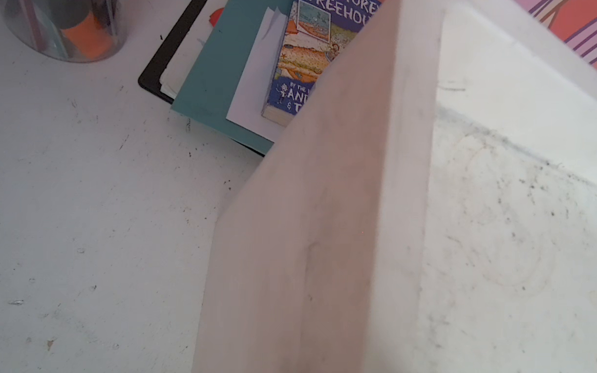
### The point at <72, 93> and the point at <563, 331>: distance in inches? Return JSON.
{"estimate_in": 15.1}

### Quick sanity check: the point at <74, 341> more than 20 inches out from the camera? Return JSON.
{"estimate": false}

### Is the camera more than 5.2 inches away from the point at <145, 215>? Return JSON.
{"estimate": true}

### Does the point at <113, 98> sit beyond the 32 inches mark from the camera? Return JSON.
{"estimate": false}

